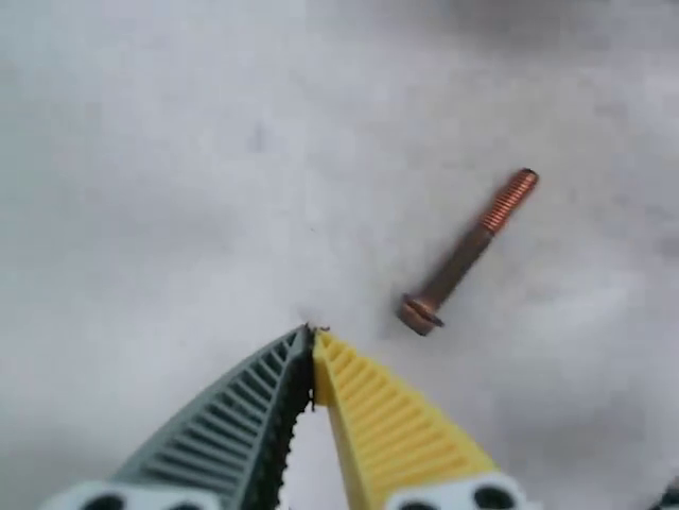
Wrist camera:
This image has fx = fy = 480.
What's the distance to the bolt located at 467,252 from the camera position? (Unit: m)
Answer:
0.187 meters.
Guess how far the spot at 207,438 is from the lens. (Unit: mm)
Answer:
88 millimeters.
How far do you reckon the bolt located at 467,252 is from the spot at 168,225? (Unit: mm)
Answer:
118 millimeters.
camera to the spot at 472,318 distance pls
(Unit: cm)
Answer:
20.0 centimeters.
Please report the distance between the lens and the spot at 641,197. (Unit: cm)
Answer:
19.8 centimeters.
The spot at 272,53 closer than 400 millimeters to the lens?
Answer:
Yes.
